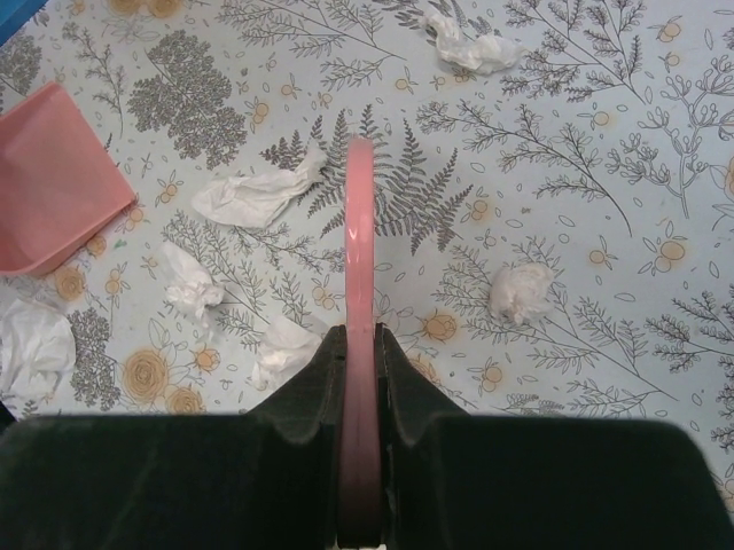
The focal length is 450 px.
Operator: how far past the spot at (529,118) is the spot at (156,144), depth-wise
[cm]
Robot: 6.7
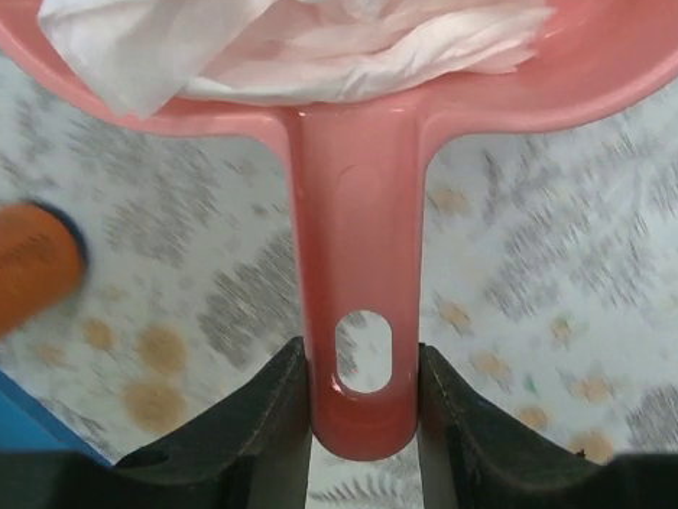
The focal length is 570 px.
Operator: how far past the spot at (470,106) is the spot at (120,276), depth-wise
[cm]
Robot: 21.2
